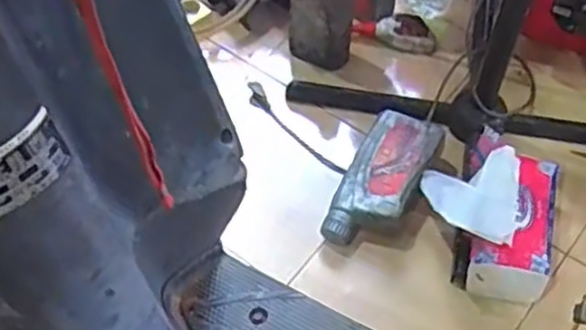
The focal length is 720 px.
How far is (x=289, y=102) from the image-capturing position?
1.245 meters

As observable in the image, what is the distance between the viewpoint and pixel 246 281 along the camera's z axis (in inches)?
30.93

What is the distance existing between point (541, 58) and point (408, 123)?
0.336 m

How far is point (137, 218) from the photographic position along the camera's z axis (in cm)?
62.0

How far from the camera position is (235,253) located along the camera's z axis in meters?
1.027

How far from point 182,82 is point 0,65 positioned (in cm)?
20.3

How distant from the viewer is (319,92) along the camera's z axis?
1.231 meters

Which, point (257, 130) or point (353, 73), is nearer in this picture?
point (257, 130)

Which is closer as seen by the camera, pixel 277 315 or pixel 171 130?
pixel 171 130

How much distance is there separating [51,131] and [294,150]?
66.2 cm

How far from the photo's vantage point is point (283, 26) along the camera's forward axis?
1324 millimetres

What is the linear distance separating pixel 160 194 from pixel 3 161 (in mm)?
170

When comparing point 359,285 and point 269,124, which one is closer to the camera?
point 359,285

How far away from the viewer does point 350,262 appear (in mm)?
1060

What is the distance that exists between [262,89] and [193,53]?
587mm

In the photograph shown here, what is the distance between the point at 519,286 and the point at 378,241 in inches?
8.46

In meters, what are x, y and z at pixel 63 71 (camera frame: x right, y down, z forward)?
(-0.169, -0.068, 0.558)

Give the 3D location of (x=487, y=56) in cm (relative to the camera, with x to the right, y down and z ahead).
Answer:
(28.5, -15.5, 106.7)

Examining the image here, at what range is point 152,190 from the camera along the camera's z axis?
62.2 cm

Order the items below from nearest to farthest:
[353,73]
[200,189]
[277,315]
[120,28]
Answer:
1. [120,28]
2. [200,189]
3. [277,315]
4. [353,73]

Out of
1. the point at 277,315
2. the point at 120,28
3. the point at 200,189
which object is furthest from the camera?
the point at 277,315

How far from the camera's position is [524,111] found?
1233 mm

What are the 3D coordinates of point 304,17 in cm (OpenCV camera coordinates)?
(2.1, -23.3, 119.7)
